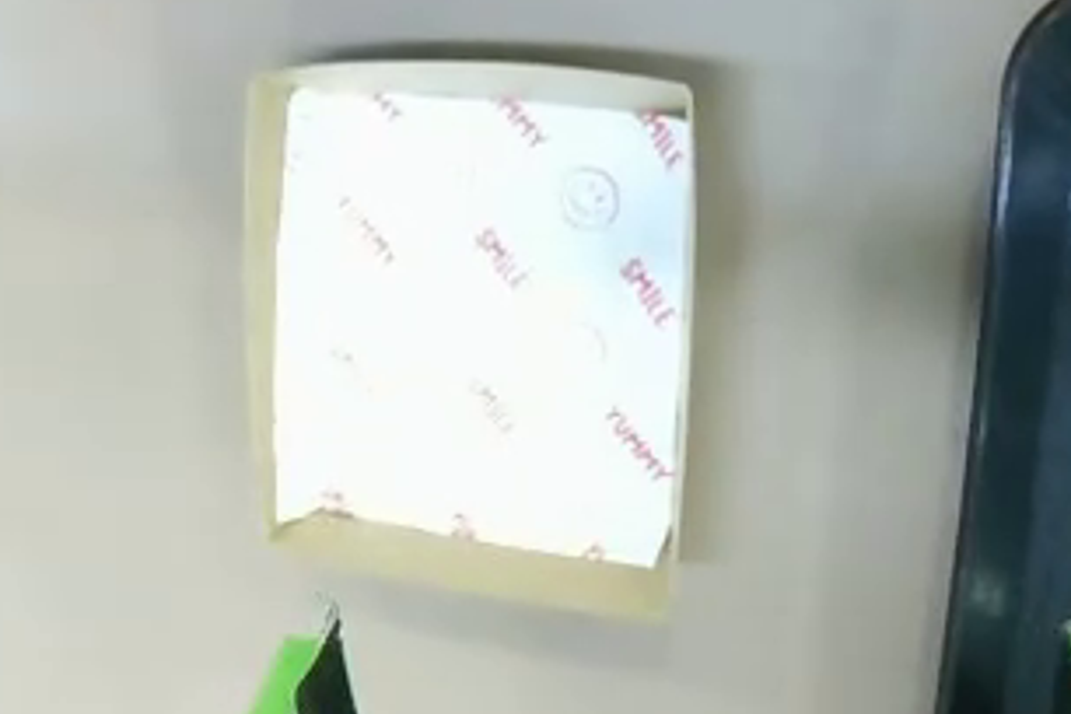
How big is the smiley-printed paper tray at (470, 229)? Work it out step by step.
Physical size ≈ 15.5 cm
Edge pixels: (470, 64), (470, 589)
Apparent size = 589 − 64 = 525 px
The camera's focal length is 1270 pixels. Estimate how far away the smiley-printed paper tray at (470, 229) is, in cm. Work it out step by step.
Depth = focal length × physical size / apparent size = 1270 × 15.5 / 525 = 37.5 cm
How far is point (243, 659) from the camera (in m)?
0.42
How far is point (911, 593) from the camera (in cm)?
35.1
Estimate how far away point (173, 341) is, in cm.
40.4
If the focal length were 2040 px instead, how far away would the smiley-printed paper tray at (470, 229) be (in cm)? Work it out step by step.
Depth = focal length × physical size / apparent size = 2040 × 15.5 / 525 = 60.2 cm
